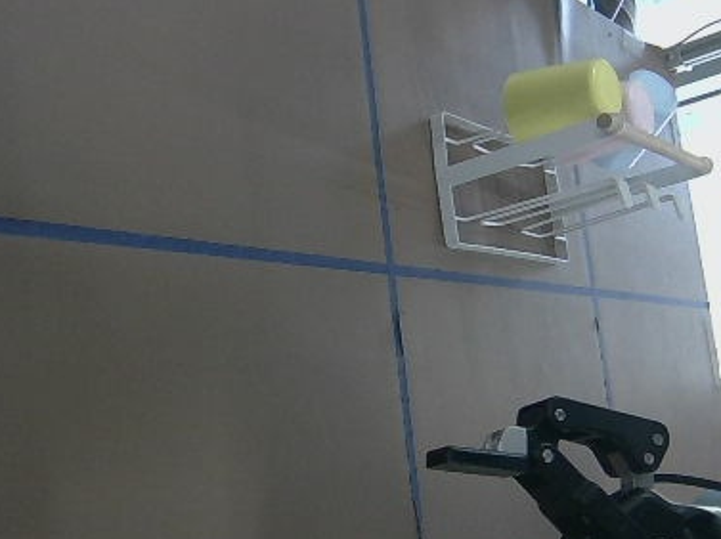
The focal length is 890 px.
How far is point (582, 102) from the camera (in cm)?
76.7
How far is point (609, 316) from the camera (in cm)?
107.6
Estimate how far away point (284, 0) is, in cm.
73.1
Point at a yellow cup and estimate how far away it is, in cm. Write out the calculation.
Location: (546, 100)
Edges: (552, 66), (570, 124)
Size in pixels = √((570 − 552)² + (124 − 66)²) = 61 px
True size ≈ 5.6 cm
Depth = focal length × true size / size in pixels = 890 × 5.6 / 61 = 81.7 cm
